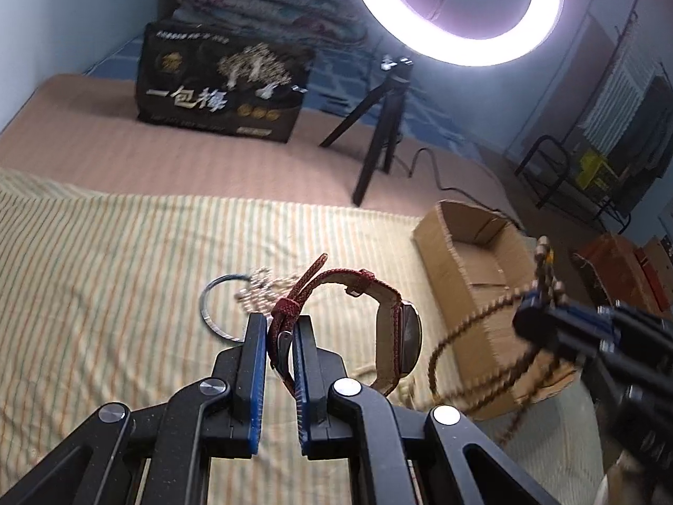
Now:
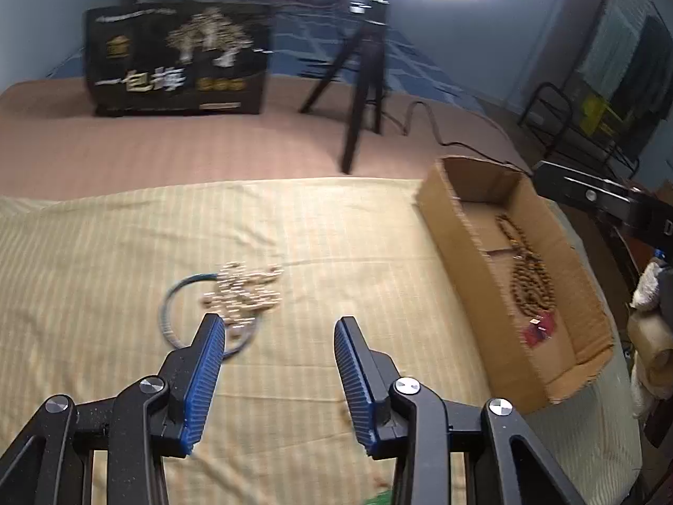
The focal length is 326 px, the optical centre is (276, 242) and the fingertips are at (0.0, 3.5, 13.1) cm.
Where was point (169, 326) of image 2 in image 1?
[207, 313]
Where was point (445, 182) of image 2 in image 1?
[441, 221]
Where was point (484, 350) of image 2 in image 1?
[461, 364]
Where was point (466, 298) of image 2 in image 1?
[449, 320]
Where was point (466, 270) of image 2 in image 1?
[451, 296]
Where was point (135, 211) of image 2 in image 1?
[179, 214]
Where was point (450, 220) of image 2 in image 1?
[442, 254]
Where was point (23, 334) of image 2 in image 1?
[69, 307]
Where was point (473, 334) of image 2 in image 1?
[452, 350]
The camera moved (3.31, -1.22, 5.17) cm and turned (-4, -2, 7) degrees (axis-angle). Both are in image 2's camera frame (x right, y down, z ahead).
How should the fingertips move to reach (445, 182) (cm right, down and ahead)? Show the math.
Same point in image 1: (441, 221)
Lens distortion: too large to triangulate
Depth ≈ 26.1 cm
Right of the camera ≈ 15.2 cm
Down from the camera ≈ -5.4 cm
From the fingertips = (right, down, depth) − fingertips = (15.2, -5.4, 26.1) − (0.0, 3.5, 13.1) = (15.2, -8.9, 13.0) cm
Is that point where the fingertips would close? no
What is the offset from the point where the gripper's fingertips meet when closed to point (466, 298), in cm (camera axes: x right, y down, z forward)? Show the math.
Same point in image 1: (449, 320)
Lens distortion: noticeable, but triangulation still works here
Corrected for the turn = (449, 320) rotated by (4, 2, -7) degrees = (469, 275)
Shift in y = 275 − 298 = -23 px
Pixels from centre = 275 − 242 = 33 px
Depth = (focal length × move down − pixels from centre × move ahead) / shift = (326 × (-1.22) − 33 × 5.17) / (-23) = (-397.72 − 170.61) / (-23) = -568.33 / (-23) = 24.7 cm
Right of the camera ≈ 16.7 cm
Down from the camera ≈ 4.9 cm
From the fingertips = (right, down, depth) − fingertips = (16.7, 4.9, 24.7) − (0.0, 3.5, 13.1) = (16.7, 1.4, 11.6) cm
Is that point where the fingertips would close? no
